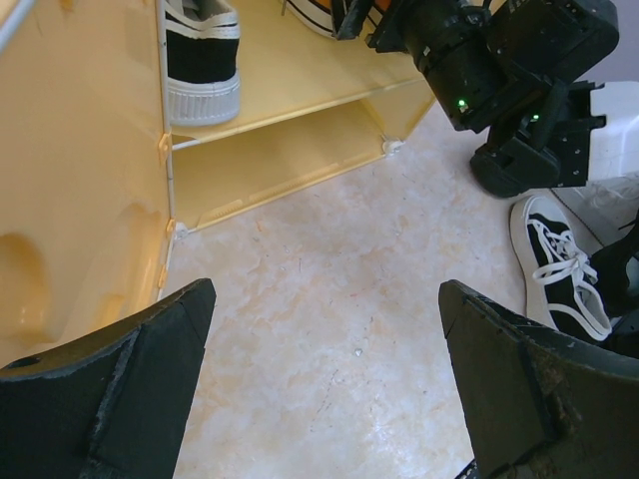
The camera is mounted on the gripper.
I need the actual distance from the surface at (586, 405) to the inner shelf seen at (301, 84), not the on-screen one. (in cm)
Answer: 36.3 cm
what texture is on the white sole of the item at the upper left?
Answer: vertical ridges
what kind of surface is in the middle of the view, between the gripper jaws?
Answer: a pale, mottled, marble-look surface
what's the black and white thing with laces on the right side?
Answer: It's a sneaker.
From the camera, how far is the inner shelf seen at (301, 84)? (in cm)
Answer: 37.2 cm
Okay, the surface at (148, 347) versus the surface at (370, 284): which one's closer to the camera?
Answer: the surface at (148, 347)
